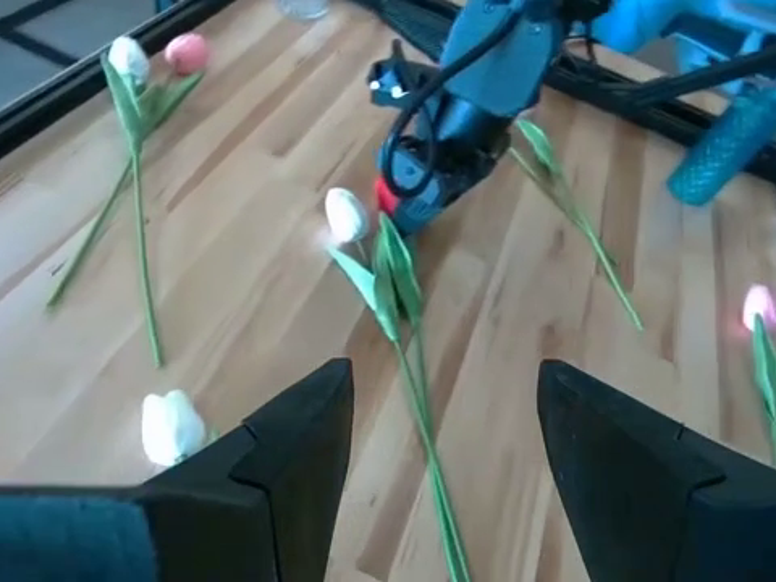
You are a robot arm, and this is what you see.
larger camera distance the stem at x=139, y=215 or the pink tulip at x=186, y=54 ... the pink tulip
